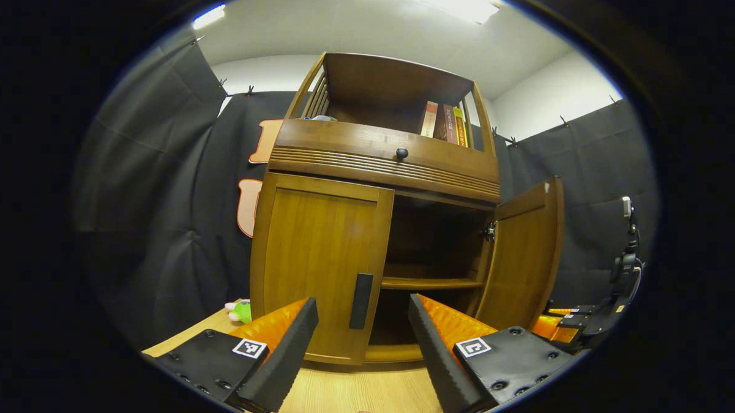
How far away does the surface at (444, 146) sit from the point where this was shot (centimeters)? I'd estimate 42.6 centimeters.
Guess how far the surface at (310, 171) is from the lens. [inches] Close to 15.0 inches.
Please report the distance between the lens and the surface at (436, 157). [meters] About 0.418 meters.
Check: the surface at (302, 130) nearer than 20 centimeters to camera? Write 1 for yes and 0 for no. 0
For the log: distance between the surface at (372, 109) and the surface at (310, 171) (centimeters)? ~64.6 centimeters
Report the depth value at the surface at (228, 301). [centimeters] About 78.4 centimeters from the camera.
